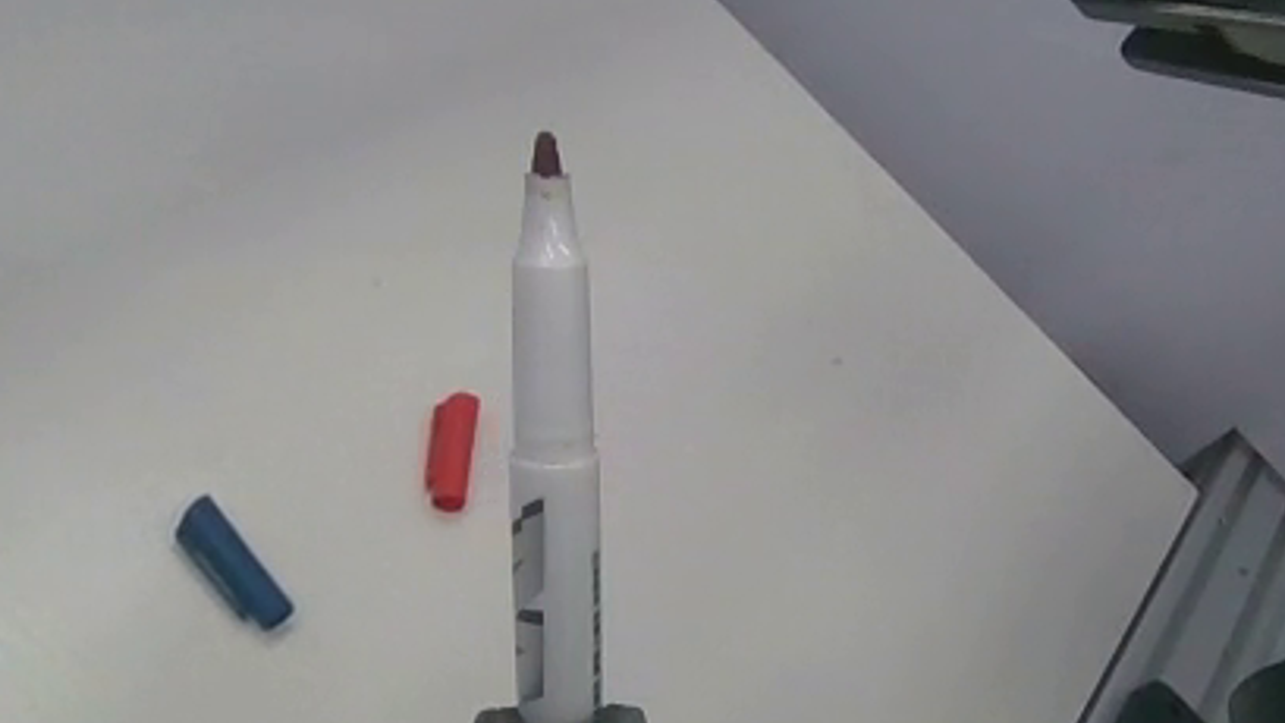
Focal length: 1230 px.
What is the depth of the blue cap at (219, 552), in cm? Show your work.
Real size ≈ 4.2 cm
Endpoints: (185, 509), (277, 624)
Size in pixels = √((277 - 185)² + (624 - 509)²) = 147 px
Distance = focal length × real size / size in pixels = 1230 × 4.2 / 147 = 35.1 cm
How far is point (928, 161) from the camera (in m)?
0.647
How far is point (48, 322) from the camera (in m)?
0.360
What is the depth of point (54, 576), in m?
0.324
